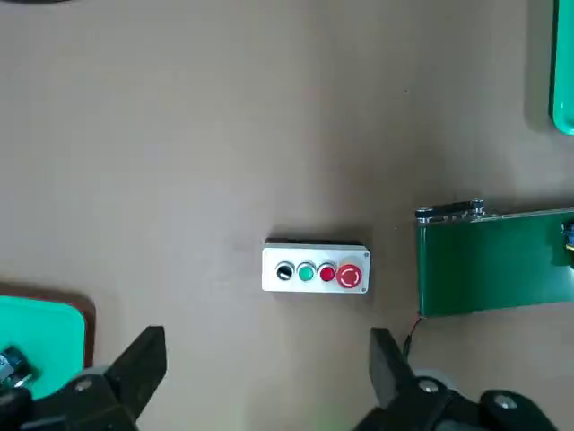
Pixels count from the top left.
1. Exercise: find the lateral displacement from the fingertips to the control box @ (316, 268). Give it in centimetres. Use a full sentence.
In the left-right direction, the control box @ (316, 268) is displaced from the claw by 4.5 cm right.
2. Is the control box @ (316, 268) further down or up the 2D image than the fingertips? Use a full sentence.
In the 2D image, the control box @ (316, 268) appears further up.
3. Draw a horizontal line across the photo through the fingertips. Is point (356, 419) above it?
No.
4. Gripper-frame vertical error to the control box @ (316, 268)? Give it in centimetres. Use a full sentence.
The gripper's vertical error to the control box @ (316, 268), expressed in its own frame, is 7.3 cm down.
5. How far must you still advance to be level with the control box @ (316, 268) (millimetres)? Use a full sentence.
The remaining forward travel before the fingers are even with the control box @ (316, 268) is 385 mm.
